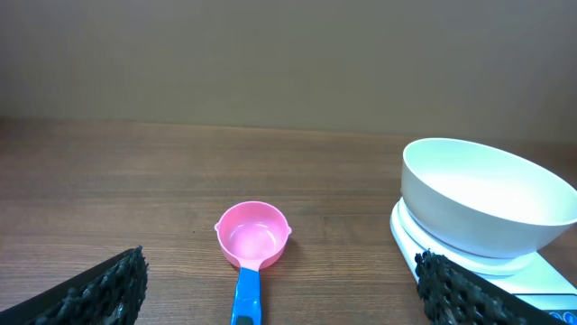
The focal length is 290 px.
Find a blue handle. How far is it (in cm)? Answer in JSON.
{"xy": [247, 292], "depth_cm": 25.2}
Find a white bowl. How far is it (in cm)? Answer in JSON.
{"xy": [493, 204], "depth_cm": 36.2}
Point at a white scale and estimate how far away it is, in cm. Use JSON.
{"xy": [524, 274], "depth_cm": 29.4}
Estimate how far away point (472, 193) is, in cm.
37.4
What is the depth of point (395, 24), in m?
0.54
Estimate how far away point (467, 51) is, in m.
0.56
